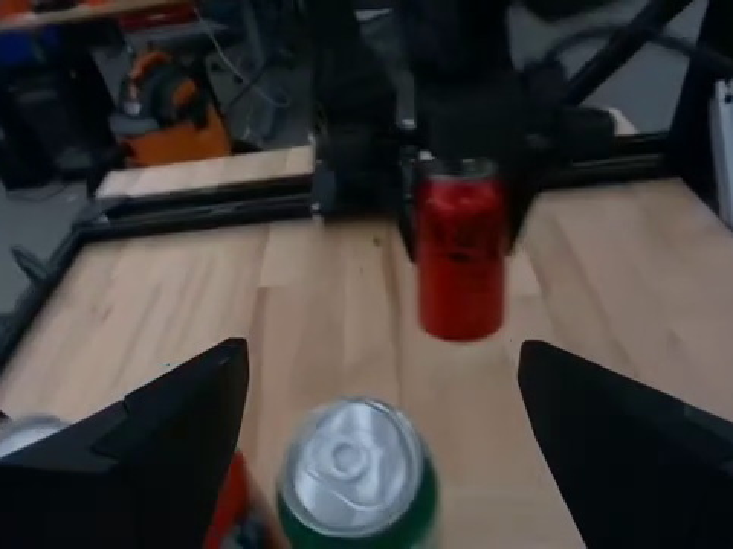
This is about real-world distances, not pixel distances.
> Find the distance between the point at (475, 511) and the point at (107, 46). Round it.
My estimate is 12 feet.
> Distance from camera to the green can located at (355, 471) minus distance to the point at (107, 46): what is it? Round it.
Depth difference is -9 feet.
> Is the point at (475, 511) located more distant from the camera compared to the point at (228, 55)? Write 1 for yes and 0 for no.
0
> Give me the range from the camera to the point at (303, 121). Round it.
Approximately 9 feet.
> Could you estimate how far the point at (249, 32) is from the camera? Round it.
I'd say 10 feet.
